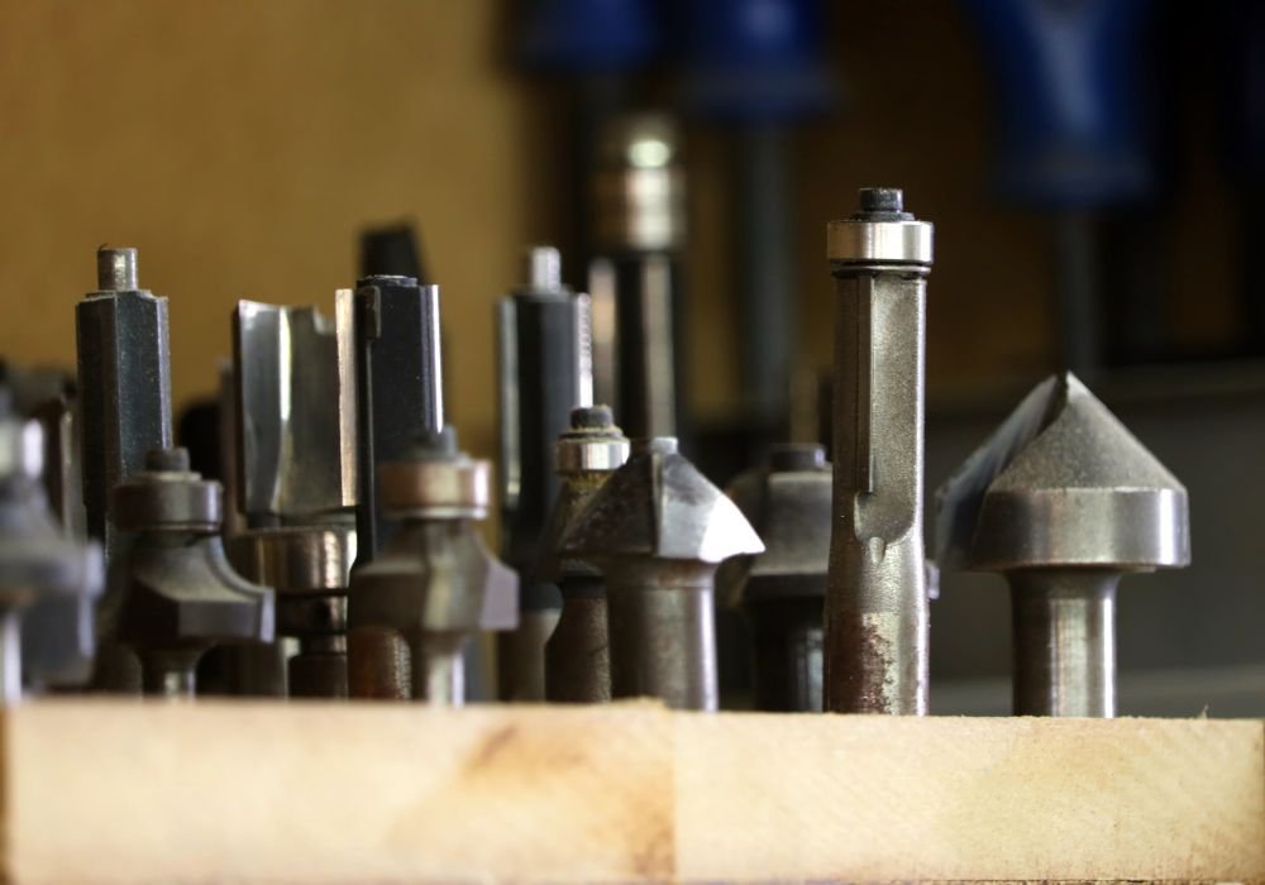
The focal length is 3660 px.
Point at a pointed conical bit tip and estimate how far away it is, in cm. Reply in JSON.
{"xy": [1063, 492], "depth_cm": 44.4}
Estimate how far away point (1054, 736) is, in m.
0.426
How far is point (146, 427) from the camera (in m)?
0.447
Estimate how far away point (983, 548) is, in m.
0.451
